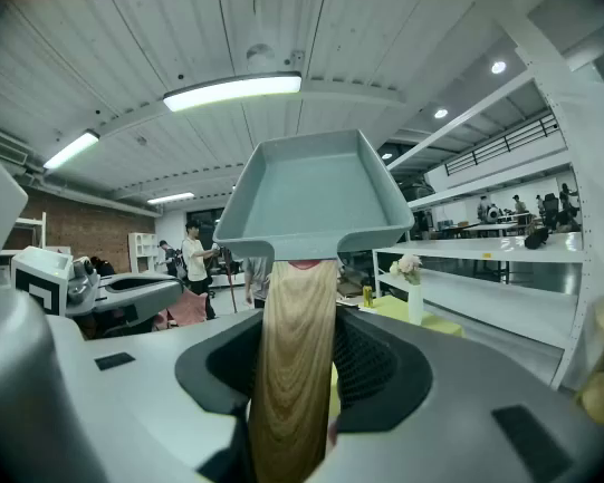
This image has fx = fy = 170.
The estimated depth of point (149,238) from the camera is 3.9m.
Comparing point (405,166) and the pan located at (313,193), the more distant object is point (405,166).
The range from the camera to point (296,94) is 1.3m.
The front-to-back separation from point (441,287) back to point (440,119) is 3.0m.
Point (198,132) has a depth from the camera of 1.9m.
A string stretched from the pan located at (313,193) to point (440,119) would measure 8.1m.
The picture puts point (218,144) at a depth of 2.3m.
